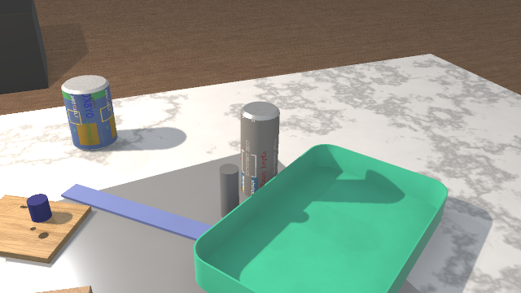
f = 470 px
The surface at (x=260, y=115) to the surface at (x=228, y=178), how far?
about 93 millimetres
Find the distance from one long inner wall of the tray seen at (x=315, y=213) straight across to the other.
about 204 millimetres
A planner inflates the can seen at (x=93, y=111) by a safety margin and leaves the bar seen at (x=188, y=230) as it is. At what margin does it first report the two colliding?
about 101 millimetres
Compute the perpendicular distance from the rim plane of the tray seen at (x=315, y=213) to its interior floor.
about 40 millimetres
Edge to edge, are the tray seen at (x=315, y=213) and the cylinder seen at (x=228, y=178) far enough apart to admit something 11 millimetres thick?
yep
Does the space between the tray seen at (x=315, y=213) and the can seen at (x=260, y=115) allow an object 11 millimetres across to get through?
nope
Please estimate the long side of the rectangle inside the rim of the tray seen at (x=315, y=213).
about 309 millimetres
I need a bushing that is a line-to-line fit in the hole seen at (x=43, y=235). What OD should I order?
about 13 millimetres
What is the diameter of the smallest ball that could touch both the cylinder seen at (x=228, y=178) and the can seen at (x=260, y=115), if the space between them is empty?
about 31 millimetres
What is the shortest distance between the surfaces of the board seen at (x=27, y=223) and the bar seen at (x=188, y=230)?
about 7 millimetres
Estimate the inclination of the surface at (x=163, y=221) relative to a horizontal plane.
about 0°
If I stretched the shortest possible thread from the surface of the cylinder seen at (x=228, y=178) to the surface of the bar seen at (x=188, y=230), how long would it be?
about 24 millimetres
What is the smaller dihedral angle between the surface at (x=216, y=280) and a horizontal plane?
about 90°
